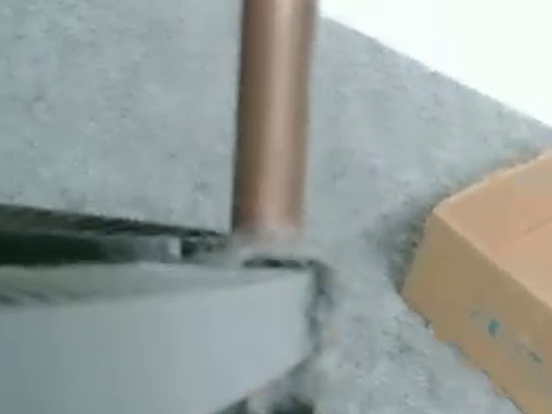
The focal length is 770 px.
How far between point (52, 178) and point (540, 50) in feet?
0.966

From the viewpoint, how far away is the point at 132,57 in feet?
1.559

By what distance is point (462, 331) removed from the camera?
318mm

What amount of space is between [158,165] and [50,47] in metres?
0.126

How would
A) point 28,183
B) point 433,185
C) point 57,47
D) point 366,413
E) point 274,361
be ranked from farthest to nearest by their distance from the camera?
point 57,47 > point 433,185 > point 28,183 > point 366,413 > point 274,361

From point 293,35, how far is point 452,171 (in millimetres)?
348

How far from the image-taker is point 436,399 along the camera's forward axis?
302 millimetres

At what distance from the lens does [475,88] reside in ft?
1.662

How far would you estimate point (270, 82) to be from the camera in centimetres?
10.3

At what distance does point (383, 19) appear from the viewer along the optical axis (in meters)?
0.527

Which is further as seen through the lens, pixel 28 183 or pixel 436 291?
pixel 28 183

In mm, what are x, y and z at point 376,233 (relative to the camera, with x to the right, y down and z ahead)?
(50, 13, 381)

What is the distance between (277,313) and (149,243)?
0.020m

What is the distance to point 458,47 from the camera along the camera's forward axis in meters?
0.503

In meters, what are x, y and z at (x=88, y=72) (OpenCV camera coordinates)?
(-0.107, -0.076, 0.454)

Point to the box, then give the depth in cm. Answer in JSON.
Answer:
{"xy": [544, 365], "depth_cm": 28.9}

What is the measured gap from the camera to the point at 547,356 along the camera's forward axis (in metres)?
0.286

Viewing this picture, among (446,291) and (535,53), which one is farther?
(535,53)
